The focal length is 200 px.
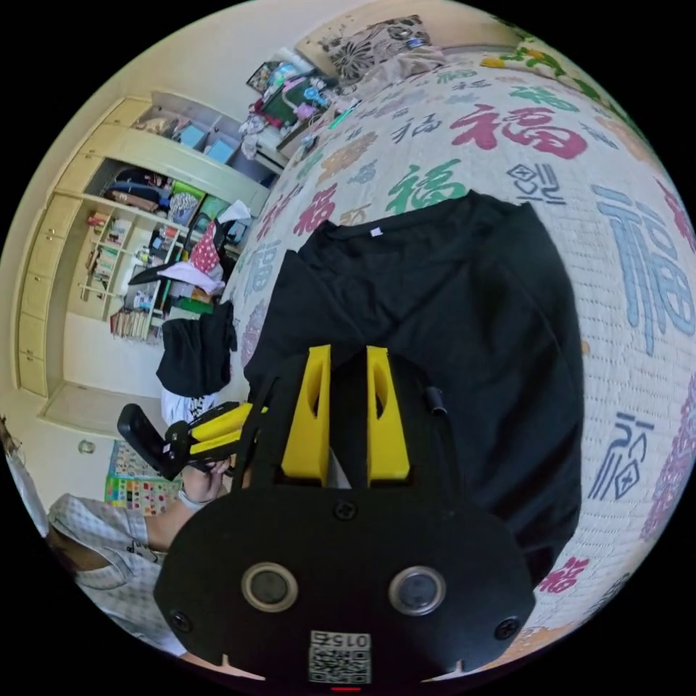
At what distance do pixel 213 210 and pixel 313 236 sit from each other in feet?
7.027

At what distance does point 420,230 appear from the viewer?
167 mm

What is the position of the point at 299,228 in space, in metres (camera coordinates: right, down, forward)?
(-0.101, -0.252, 0.357)

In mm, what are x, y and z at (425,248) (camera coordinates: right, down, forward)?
(68, -94, 160)

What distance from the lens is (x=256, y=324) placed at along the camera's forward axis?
37.9 cm

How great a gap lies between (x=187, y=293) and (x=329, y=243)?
7.521ft

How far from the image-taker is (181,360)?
439 mm

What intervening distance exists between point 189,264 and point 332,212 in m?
1.021

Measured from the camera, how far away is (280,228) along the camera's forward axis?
1.396ft

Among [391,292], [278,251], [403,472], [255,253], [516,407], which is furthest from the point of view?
[255,253]

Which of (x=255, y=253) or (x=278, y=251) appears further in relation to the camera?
(x=255, y=253)

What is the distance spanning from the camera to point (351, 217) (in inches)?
9.93

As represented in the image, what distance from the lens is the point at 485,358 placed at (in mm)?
118

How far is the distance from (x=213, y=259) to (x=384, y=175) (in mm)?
987

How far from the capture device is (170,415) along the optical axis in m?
0.432

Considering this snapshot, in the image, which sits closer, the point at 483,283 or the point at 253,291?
the point at 483,283

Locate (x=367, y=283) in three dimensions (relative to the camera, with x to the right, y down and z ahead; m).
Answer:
(0.018, -0.069, 0.193)

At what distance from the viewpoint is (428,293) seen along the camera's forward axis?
15.3 cm

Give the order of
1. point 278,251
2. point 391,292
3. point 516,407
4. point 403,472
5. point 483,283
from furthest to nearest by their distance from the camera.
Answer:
point 278,251 > point 391,292 > point 483,283 > point 516,407 > point 403,472

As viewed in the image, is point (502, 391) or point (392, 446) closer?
point (392, 446)

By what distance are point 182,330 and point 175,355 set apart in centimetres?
7.0

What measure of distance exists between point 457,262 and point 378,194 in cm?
17.1

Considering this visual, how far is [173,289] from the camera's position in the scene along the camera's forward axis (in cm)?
156.3
